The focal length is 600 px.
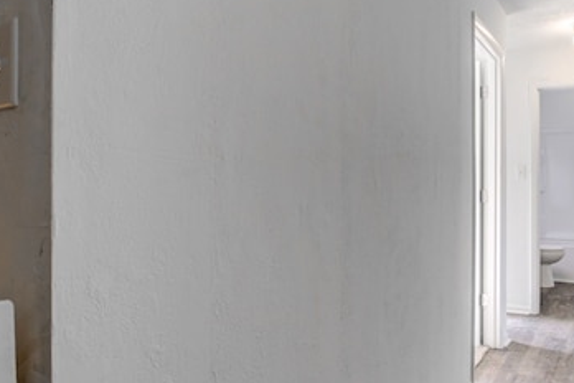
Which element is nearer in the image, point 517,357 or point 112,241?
point 112,241

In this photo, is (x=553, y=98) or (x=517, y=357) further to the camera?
(x=553, y=98)

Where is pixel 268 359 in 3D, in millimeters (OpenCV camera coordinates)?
(-38, 351, 1255)

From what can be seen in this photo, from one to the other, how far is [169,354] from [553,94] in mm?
7016

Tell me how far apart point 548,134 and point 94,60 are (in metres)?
7.06

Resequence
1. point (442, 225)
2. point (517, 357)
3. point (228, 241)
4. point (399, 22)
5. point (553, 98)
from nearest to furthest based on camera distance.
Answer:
point (228, 241), point (399, 22), point (442, 225), point (517, 357), point (553, 98)

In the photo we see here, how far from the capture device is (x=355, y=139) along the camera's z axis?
1.65 meters

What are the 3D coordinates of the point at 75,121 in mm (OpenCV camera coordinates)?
(-282, -94, 827)

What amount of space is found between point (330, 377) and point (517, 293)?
389 centimetres

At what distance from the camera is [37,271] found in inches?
31.8

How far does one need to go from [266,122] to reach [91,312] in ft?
1.80

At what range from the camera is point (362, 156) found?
1694 millimetres

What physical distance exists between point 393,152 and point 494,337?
2.53 meters

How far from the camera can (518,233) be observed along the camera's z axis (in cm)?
486

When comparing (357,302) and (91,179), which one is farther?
(357,302)

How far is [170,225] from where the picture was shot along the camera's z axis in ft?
3.23

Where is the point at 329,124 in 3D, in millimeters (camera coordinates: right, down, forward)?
(109, -169, 1510)

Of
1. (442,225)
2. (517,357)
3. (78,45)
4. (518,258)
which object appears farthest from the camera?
(518,258)

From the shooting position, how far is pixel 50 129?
2.63 ft

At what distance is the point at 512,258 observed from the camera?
4889 mm

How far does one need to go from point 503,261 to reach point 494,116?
992 millimetres

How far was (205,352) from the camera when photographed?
1.06 metres

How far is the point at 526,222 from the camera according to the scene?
484 cm
